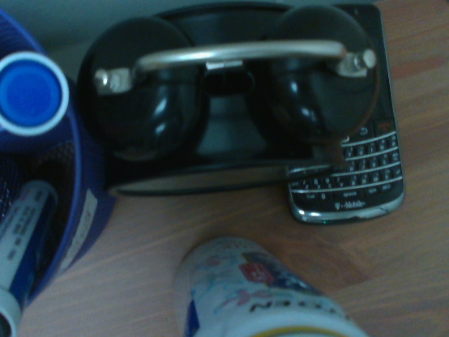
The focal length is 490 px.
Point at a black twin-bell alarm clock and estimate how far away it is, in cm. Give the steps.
Pixel: (217, 97)
Edges: (81, 114), (377, 77)
Size in pixels = sqrt((377 - 81)^2 + (114 - 77)^2) = 298 px
Physical size: about 8.6 cm
Distance = focal length * physical size / size in pixels = 490 * 8.6 / 298 = 14.1 cm
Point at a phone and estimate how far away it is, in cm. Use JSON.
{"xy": [365, 190], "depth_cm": 25.9}
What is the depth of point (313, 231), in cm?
26.9
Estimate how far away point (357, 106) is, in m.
0.14
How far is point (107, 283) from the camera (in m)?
0.26
